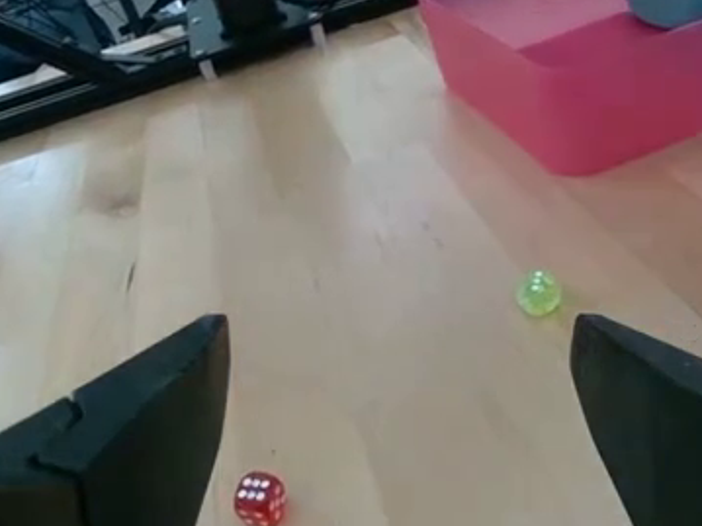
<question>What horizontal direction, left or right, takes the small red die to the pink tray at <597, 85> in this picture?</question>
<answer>right</answer>
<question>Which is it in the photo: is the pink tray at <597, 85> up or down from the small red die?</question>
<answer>up</answer>
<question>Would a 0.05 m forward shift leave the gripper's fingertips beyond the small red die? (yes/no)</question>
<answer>no</answer>
